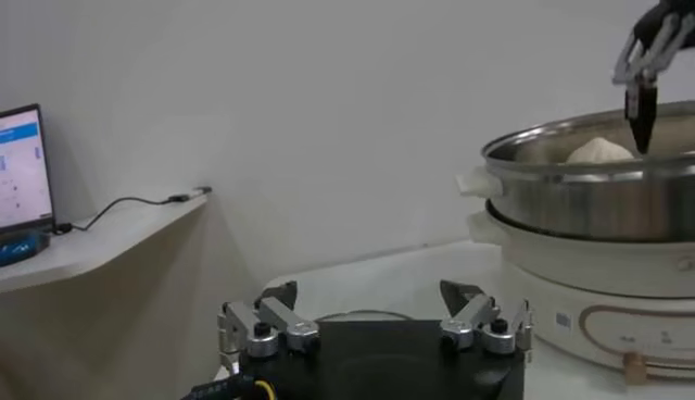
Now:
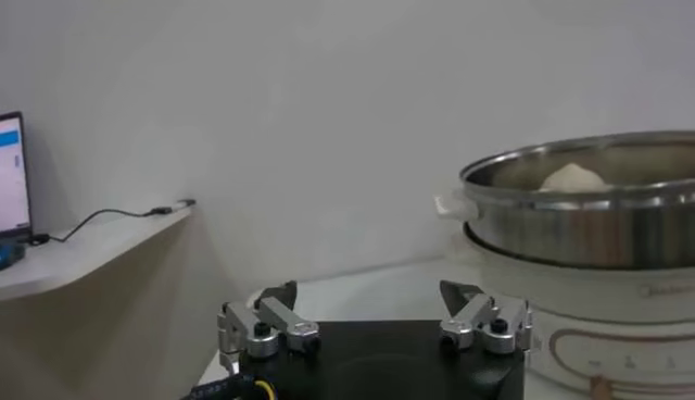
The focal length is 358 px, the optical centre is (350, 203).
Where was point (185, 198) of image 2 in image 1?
[201, 185]
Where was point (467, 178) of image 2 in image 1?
[489, 154]
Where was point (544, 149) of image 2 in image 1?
[569, 124]
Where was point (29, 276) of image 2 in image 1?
[56, 263]
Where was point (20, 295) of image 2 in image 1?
[48, 280]
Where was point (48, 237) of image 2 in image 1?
[70, 226]
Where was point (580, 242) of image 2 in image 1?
[612, 215]
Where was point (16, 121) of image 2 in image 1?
[35, 113]
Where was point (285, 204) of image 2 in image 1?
[300, 189]
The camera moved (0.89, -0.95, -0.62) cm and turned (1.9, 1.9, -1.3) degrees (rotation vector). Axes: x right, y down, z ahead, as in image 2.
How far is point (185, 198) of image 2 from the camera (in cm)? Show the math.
Same point in image 1: (201, 185)
Lens distortion: small
With the camera's turn undone = (201, 185) rotated by (-1.9, -1.9, 1.3) degrees = (187, 193)
Parallax in y = 193 - 198 = -5 px, too small to triangulate
Estimated depth: about 73.6 cm
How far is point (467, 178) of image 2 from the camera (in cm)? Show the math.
Same point in image 1: (489, 154)
Lens distortion: small
With the camera's turn undone = (489, 154) rotated by (-1.9, -1.9, 1.3) degrees = (476, 170)
Parallax in x = 476 - 467 = 9 px, too small to triangulate
Estimated depth: about 45.9 cm
